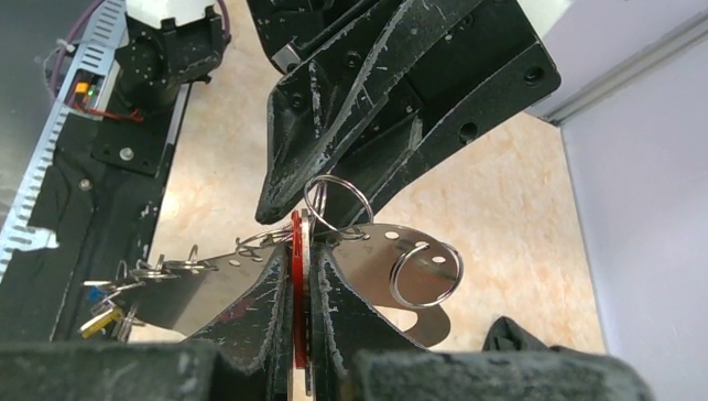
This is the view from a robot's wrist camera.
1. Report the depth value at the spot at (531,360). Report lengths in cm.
3.5
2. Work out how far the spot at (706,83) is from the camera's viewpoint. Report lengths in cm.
78.4
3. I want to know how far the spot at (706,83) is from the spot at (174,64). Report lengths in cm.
80.7
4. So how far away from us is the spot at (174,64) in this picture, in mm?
426
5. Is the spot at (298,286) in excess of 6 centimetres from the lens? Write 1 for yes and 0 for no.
1
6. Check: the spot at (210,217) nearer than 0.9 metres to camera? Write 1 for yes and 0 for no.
1
